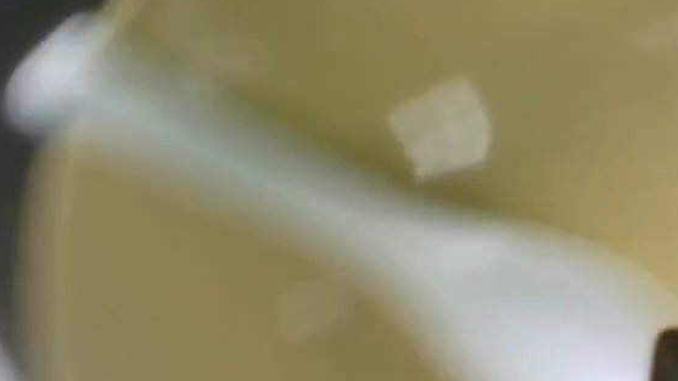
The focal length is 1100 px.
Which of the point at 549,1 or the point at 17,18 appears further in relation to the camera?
the point at 17,18

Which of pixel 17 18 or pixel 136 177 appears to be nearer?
pixel 136 177

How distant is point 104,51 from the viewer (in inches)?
8.98

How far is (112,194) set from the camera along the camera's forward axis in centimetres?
23.3

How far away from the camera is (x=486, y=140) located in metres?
0.247

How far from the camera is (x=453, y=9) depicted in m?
0.230

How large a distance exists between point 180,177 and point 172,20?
1.35 inches

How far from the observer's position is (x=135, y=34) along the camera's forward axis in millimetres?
228

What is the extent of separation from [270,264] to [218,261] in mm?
12

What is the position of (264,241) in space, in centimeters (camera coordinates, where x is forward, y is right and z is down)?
(24.8, -1.7, 1.1)

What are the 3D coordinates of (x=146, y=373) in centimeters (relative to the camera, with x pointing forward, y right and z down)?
(23.8, -4.1, 3.9)

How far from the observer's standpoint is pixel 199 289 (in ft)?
0.795

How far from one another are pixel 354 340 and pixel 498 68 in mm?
70

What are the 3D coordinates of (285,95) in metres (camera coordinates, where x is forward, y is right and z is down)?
(0.242, -0.012, -0.021)

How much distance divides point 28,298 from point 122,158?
2.82 inches

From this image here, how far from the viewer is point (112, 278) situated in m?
0.234

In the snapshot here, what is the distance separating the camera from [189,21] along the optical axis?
0.750 ft

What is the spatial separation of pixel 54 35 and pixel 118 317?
8.4cm

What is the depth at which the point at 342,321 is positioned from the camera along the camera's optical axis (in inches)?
10.04
